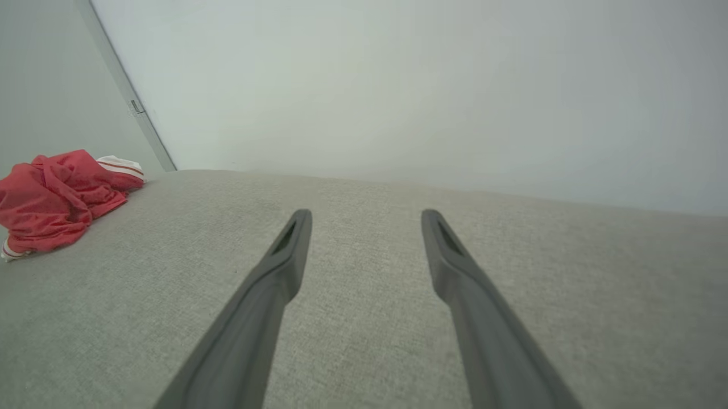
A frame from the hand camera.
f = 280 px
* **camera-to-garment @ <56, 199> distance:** 323 mm
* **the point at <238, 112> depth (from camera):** 611 mm
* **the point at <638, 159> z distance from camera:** 355 mm
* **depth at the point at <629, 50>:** 305 mm
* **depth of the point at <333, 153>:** 558 mm
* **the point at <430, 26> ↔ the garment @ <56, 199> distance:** 530 mm
